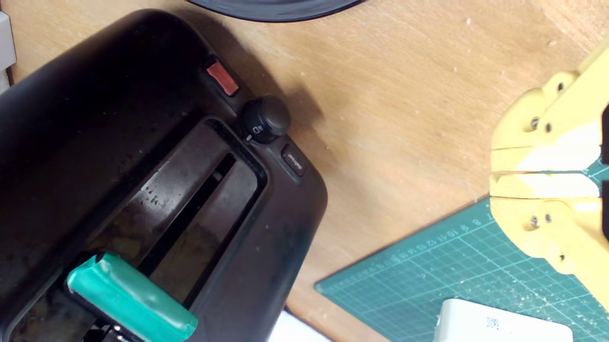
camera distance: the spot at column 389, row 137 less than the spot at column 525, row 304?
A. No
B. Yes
B. Yes
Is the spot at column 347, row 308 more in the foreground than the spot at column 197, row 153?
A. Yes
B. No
B. No
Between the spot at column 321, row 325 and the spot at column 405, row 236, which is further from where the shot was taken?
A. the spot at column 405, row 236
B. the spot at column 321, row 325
B. the spot at column 321, row 325
